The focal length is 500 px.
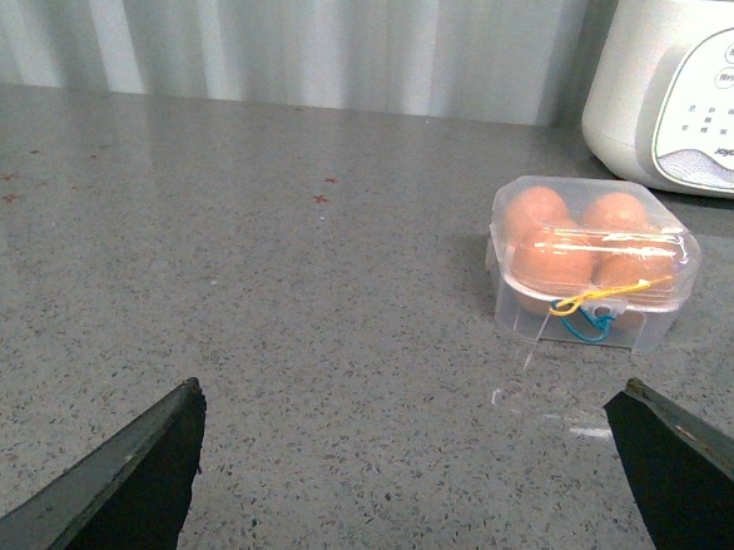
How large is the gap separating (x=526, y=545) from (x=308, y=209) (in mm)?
304

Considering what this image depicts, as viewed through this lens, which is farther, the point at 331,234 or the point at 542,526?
the point at 331,234

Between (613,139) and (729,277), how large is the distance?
0.192 m

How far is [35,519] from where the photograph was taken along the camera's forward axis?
0.202 feet

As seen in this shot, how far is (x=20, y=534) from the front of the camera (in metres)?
0.059

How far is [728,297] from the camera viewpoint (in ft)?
1.107

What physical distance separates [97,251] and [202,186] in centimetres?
13.3

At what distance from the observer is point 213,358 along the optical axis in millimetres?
252

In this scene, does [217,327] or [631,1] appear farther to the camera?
[631,1]

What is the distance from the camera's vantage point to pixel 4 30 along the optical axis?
0.737 meters

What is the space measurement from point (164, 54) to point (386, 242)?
0.558 metres

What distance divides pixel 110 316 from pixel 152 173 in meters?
0.233

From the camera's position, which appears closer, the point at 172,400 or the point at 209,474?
the point at 172,400

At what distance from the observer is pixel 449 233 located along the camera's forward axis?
39.4cm

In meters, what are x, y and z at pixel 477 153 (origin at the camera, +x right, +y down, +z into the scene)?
(0.130, -0.142, 0.593)

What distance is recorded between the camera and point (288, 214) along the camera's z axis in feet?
1.338

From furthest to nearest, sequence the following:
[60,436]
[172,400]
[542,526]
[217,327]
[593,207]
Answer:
[593,207] > [217,327] > [60,436] > [542,526] > [172,400]

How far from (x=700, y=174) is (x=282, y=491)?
45.9cm

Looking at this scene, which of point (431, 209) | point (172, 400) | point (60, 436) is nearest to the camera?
point (172, 400)

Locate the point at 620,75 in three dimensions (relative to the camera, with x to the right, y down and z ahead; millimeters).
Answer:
(243, -191, 485)

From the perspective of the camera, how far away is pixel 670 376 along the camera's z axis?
26.3 cm

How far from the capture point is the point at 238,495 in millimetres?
187

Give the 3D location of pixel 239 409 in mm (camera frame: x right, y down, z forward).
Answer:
(-58, 61, 224)
